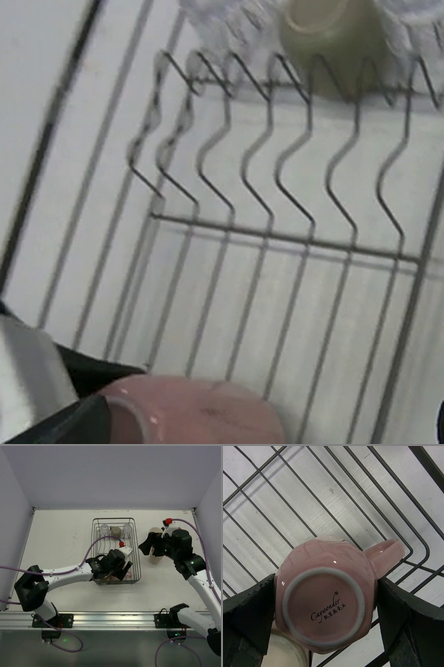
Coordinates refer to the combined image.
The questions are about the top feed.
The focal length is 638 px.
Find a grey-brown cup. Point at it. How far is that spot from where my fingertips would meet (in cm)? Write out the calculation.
Where the fingertips would meet: pixel (270, 392), depth ≈ 14.9 cm
Grey-brown cup: pixel (328, 23), depth ≈ 37.1 cm
Forward = object depth - fingertip depth = 37.1 - 14.9 = 22.2 cm
Right of the fingertips ≈ 3.2 cm
Down from the fingertips ≈ -18.9 cm
Distance = √(forward² + right² + down²) = √(22.2² + 3.2² + (-18.9)²) = 29.3 cm
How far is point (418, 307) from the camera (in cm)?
39.2
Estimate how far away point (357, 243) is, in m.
0.417
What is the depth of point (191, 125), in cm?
49.6
